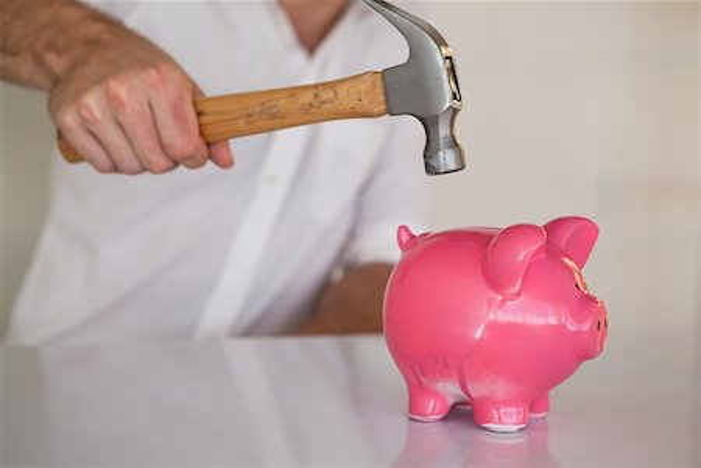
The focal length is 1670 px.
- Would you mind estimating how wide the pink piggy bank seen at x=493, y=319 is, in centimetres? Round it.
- Best guess: 14 centimetres.
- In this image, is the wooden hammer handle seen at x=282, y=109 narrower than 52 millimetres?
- yes
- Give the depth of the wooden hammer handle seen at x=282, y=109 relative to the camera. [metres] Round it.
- Roughly 1.28 metres.
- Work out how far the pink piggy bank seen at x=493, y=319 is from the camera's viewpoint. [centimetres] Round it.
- I'd estimate 113 centimetres.
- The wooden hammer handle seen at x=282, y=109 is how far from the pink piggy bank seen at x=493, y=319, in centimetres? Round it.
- roughly 26 centimetres
